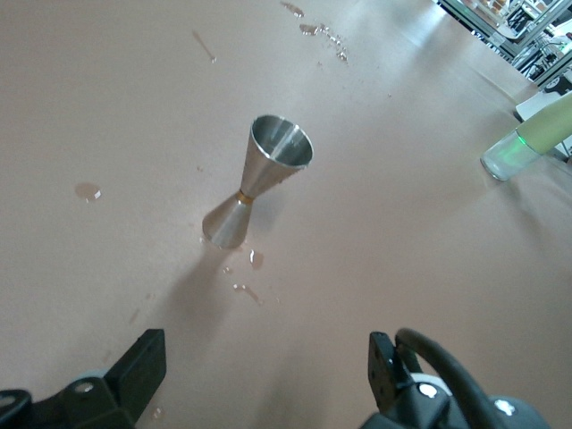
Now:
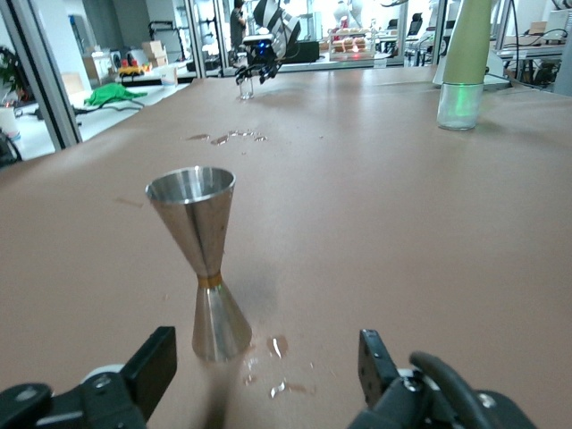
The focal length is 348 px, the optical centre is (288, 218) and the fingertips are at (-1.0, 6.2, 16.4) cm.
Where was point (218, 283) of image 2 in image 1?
[248, 203]
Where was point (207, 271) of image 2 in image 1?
[248, 193]
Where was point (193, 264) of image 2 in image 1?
[243, 184]
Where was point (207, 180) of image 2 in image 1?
[295, 139]
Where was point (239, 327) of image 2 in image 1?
[240, 234]
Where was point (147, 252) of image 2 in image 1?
[199, 113]
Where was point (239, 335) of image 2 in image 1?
[237, 238]
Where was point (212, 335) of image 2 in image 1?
[220, 227]
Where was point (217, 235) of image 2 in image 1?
[272, 183]
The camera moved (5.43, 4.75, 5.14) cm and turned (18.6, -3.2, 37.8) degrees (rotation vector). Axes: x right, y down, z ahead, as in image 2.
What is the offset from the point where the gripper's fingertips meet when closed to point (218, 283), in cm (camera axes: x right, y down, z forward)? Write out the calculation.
Same point in image 1: (248, 203)
Lens distortion: small
Corrected for the turn = (248, 203) rotated by (-18.6, 3.2, -37.8) degrees = (301, 333)
Parallax in x = 301 − 218 = 83 px
Pixels from centre = 301 − 288 = 13 px
Depth = (focal length × move right − pixels from centre × move ahead) ÷ parallax = (348 × 5.43 − 13 × 5.14) ÷ 83 = (1889.64 − 66.82) ÷ 83 = 1822.82 ÷ 83 = 22.0 cm
Right of the camera = (x − centre x) × depth ÷ focal length = (218 − 288) × 22.0 ÷ 348 = -4.4 cm
Down from the camera = (y − centre y) × depth ÷ focal length = (283 − 218) × 22.0 ÷ 348 = 4.1 cm
Offset = (right, down, depth) − fingertips = (-4.4, 4.1, 22.0) − (-1.0, 6.2, 16.4) = (-3.4, -2.1, 5.6) cm
Would closing now pinch that exact spot? no
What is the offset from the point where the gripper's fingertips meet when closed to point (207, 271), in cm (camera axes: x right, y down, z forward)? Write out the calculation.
Same point in image 1: (248, 193)
Lens distortion: small
Corrected for the turn = (248, 193) rotated by (-18.6, 3.2, -37.8) degrees = (295, 324)
Parallax in x = 295 − 207 = 88 px
Pixels from centre = 295 − 288 = 7 px
Depth = (focal length × move right − pixels from centre × move ahead) ÷ parallax = (348 × 5.43 − 7 × 5.14) ÷ 88 = (1889.64 − 35.98) ÷ 88 = 1853.66 ÷ 88 = 21.1 cm
Right of the camera = (x − centre x) × depth ÷ focal length = (207 − 288) × 21.1 ÷ 348 = -4.9 cm
Down from the camera = (y − centre y) × depth ÷ focal length = (271 − 218) × 21.1 ÷ 348 = 3.2 cm
Offset = (right, down, depth) − fingertips = (-4.9, 3.2, 21.1) − (-1.0, 6.2, 16.4) = (-3.9, -3.0, 4.7) cm
Would closing now pinch that exact spot? no
